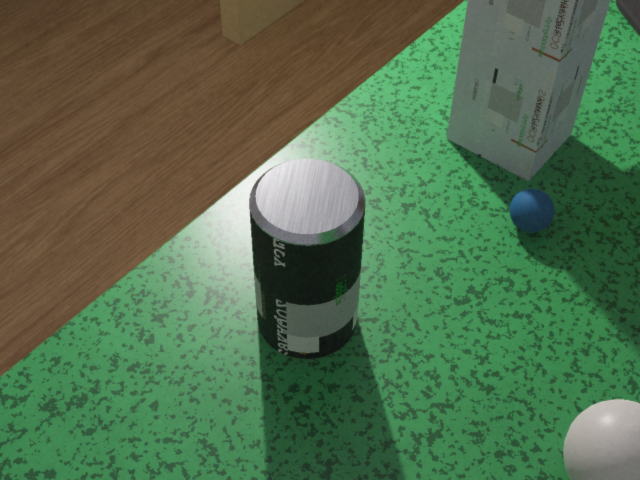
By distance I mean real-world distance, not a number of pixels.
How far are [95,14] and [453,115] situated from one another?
1666 millimetres

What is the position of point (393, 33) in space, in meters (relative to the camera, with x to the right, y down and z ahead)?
(0.170, -0.476, 2.156)

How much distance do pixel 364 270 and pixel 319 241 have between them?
0.472ft

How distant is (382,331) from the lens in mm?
614

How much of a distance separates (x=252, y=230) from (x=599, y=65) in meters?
0.405

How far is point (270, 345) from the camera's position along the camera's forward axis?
0.600 m

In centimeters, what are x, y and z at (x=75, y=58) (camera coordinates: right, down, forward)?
(-54.6, -40.5, 208.7)

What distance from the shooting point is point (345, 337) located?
59.5cm

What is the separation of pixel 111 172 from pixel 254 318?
1307 mm

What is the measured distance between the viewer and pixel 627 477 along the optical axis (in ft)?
1.619

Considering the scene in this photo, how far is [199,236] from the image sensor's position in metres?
0.666

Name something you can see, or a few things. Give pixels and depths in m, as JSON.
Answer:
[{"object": "ball", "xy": [532, 210], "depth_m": 0.648}]

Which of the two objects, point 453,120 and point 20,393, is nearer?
point 20,393

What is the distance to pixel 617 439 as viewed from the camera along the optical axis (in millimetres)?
498

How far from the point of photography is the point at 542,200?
25.59 inches

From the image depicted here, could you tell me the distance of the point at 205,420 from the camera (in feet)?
1.871

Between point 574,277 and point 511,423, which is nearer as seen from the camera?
point 511,423
